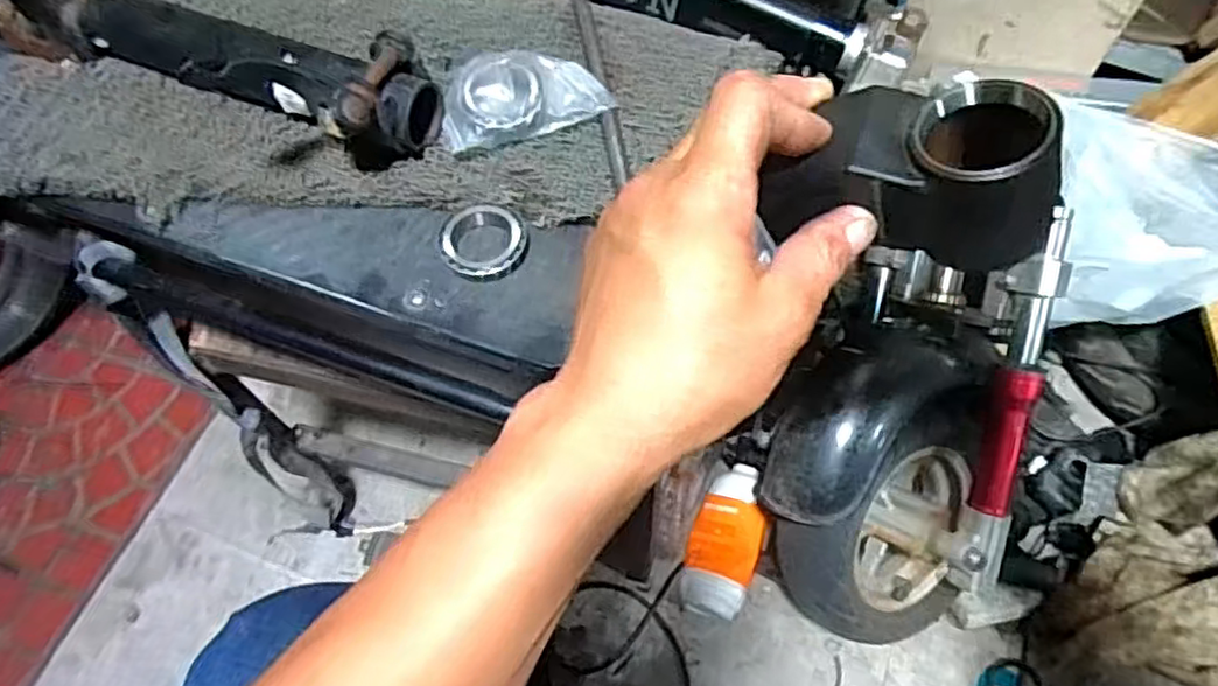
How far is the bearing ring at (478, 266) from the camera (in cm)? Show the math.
Edge pixels: (438, 242), (528, 242)
True span ≈ 4.5 cm
Span in the image = 528 − 438 = 90 px
Focal length ≈ 790 px
Distance from the camera = focal length × true span / span in the image = 790 × 4.5 / 90 = 39.5 cm
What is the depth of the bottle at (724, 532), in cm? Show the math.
Edge pixels: (751, 466), (702, 614)
True span ≈ 16.6 cm
Span in the image = √((751 − 702)² + (614 − 466)²) = 156 px
Distance from the camera = focal length × true span / span in the image = 790 × 16.6 / 156 = 84.1 cm
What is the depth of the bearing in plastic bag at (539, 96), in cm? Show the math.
Edge pixels: (441, 134), (612, 93)
True span ≈ 9.2 cm
Span in the image = √((612 − 441)² + (134 − 93)²) = 176 px
Distance from the camera = focal length × true span / span in the image = 790 × 9.2 / 176 = 41.3 cm
